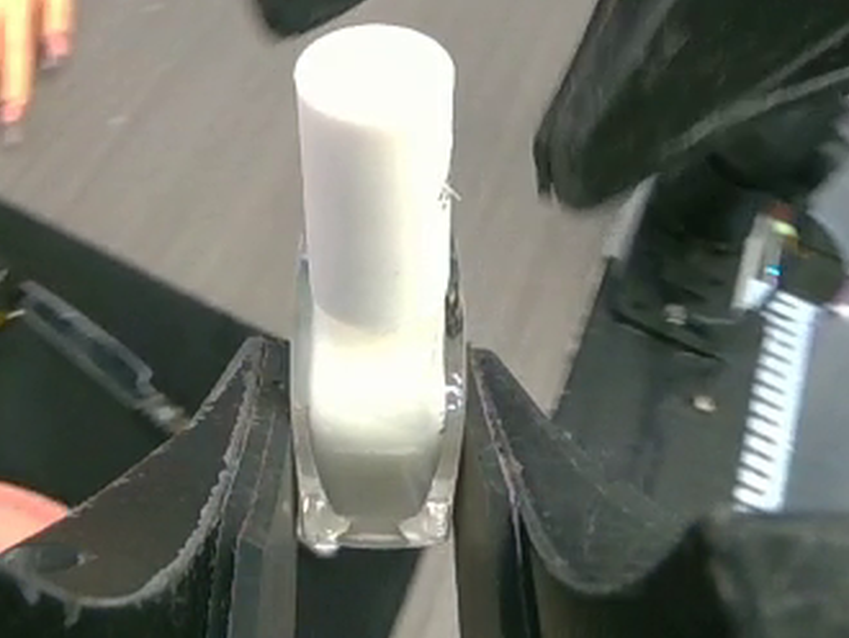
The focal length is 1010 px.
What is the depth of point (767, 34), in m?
0.12
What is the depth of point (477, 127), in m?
0.63
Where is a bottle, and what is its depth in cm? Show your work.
Pixel: (376, 466)
Edges: (299, 286), (456, 286)
Size in the image = 456 − 299 = 157 px
Real size ≈ 1.8 cm
Distance from the camera = focal length × real size ÷ size in the image = 1010 × 1.8 ÷ 157 = 11.6 cm
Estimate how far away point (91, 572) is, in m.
0.07
